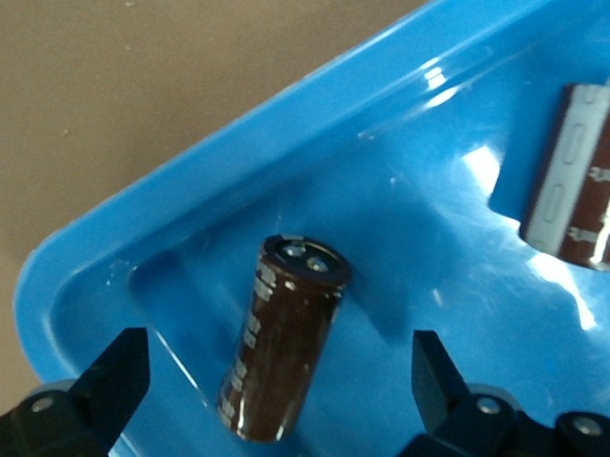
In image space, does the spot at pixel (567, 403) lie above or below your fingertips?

below

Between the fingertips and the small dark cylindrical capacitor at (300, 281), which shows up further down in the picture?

the fingertips

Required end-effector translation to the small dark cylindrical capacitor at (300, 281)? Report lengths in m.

right 0.008; up 0.038; back 0.035

